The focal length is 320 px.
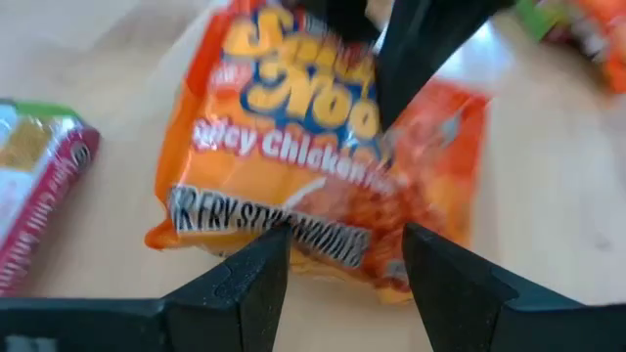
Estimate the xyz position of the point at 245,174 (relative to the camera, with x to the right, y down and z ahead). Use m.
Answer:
(-0.022, -0.001, 0.101)

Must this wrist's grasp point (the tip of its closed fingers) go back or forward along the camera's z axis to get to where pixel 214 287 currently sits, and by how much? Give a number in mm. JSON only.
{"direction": "back", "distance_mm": 47}

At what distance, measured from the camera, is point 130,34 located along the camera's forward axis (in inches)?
9.02

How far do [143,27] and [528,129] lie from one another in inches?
11.67

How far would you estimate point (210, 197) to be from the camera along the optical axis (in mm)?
99

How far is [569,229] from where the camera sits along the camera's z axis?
18.9 cm

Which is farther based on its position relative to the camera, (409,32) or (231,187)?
(409,32)

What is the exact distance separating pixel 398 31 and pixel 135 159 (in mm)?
151

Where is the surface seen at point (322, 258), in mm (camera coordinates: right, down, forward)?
(2, 29, 117)

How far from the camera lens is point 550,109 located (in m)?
0.248

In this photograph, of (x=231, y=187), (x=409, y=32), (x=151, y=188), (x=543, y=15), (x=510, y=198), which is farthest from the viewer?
(x=543, y=15)

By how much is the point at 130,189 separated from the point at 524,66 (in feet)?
1.046

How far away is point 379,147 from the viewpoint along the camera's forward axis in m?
0.117

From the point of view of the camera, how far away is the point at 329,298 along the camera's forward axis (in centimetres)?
15.1

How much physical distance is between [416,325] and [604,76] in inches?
11.73

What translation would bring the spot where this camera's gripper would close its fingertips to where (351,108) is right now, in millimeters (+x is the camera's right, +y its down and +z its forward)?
(3, -45, 8)

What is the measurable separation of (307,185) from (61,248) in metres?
0.127

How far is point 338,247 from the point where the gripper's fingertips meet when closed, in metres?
0.008

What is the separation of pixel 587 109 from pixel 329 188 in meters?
0.268

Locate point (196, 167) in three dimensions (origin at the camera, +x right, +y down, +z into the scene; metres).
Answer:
(-0.037, -0.004, 0.099)

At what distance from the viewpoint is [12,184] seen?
13.1 cm

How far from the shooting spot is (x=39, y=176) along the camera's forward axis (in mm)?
138

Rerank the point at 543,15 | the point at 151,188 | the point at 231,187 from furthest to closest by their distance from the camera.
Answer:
1. the point at 543,15
2. the point at 151,188
3. the point at 231,187

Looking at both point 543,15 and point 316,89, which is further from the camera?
point 543,15

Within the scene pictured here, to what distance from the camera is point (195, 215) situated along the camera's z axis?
0.101 meters

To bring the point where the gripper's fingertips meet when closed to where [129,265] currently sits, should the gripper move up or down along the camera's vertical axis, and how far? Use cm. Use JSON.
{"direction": "down", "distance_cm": 2.1}

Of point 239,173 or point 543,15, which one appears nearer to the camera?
point 239,173
